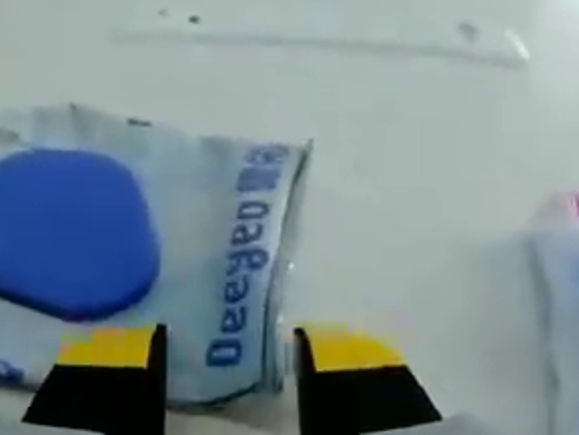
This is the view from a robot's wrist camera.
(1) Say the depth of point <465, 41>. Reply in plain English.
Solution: Roughly 25.2 centimetres from the viewpoint.
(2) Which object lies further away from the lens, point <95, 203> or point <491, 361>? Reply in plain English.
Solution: Point <95, 203>, by depth.
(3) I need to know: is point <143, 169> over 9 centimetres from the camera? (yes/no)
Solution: Yes.
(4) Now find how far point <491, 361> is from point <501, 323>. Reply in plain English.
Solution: Best guess: 1.5 centimetres.
